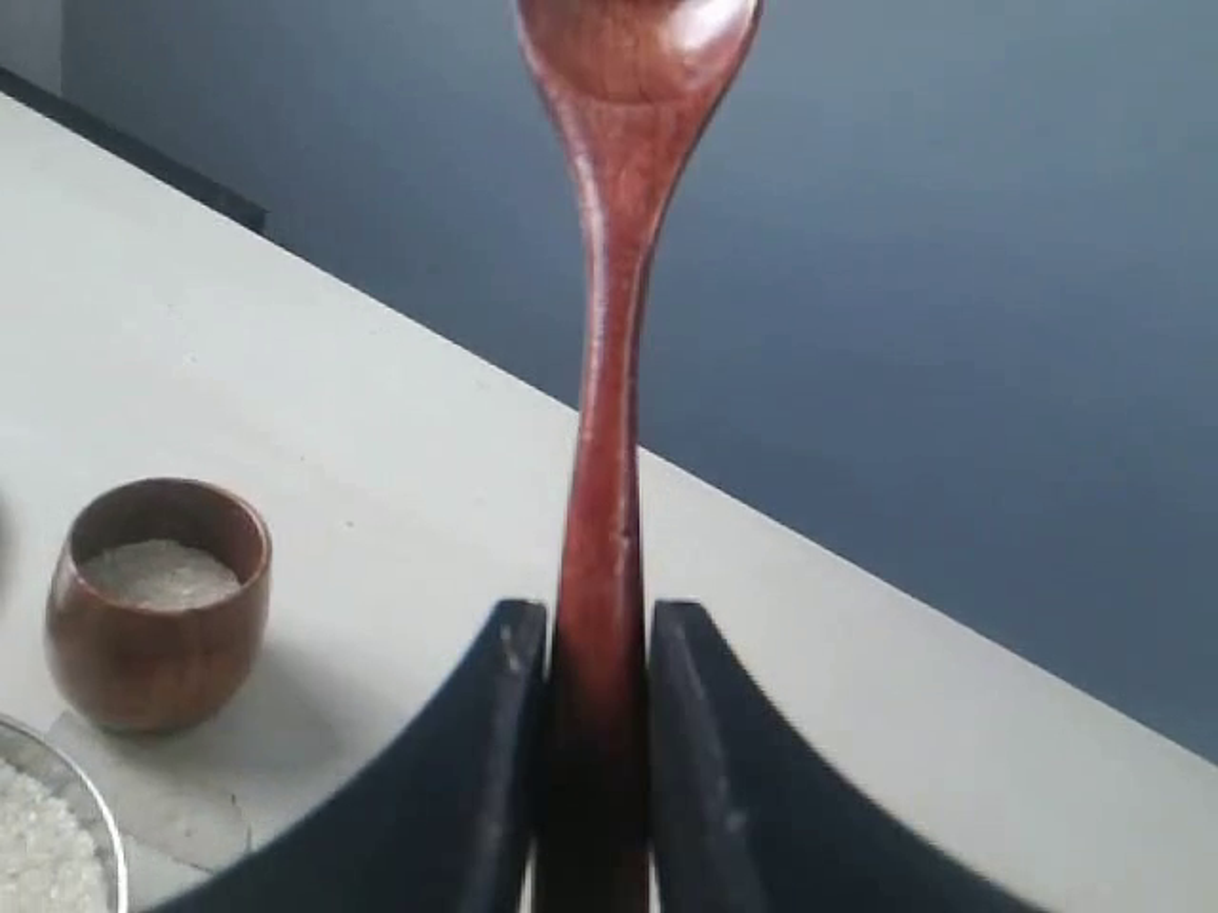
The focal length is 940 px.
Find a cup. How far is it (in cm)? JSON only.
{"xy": [157, 628], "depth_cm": 31.6}
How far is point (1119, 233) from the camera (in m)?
0.698
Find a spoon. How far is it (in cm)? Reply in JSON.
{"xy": [604, 421], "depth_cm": 11.6}
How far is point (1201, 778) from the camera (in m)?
0.570
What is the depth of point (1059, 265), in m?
0.721
